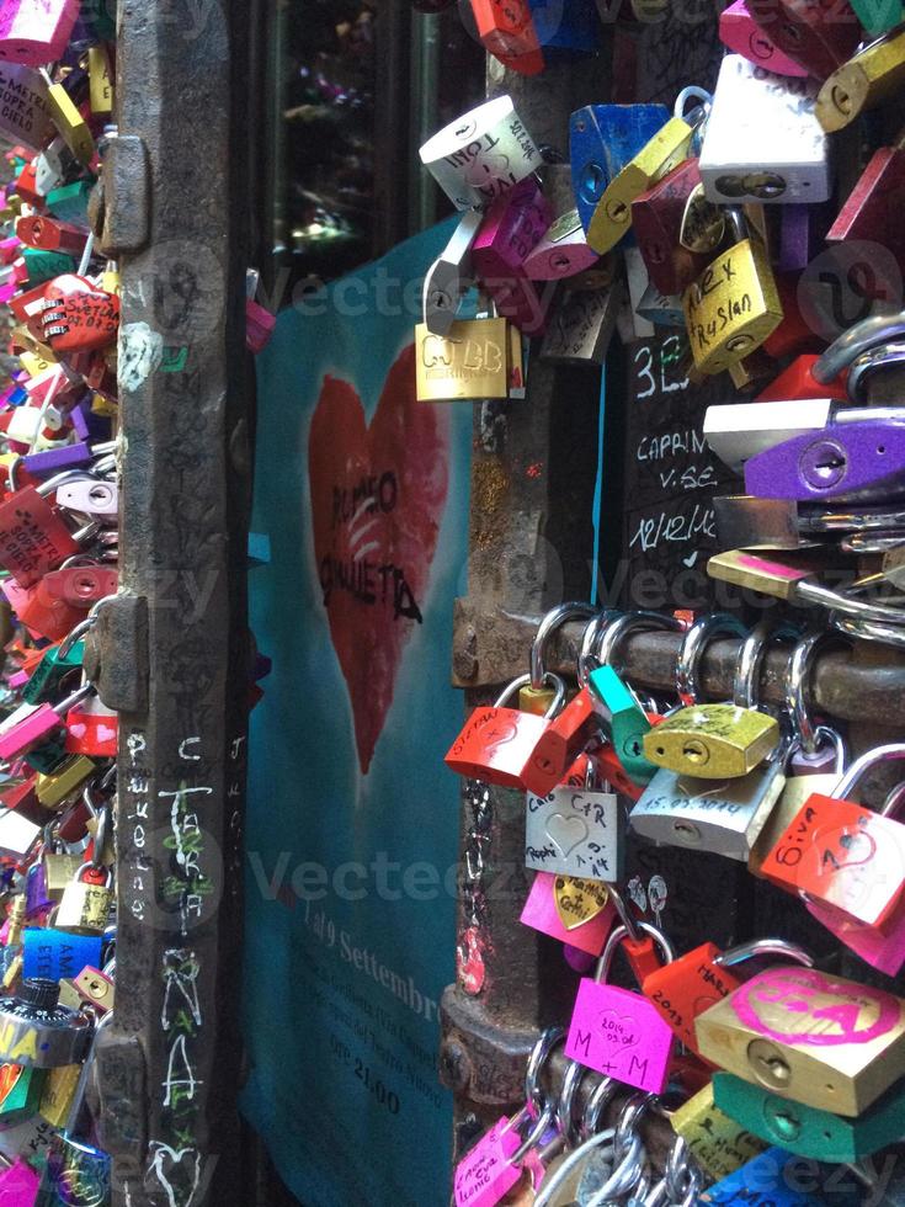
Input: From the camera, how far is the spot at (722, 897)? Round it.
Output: 36 inches or so.
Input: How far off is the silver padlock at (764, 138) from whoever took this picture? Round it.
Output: About 26 inches from the camera.
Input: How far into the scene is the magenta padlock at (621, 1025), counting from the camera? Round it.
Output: That's 30 inches.
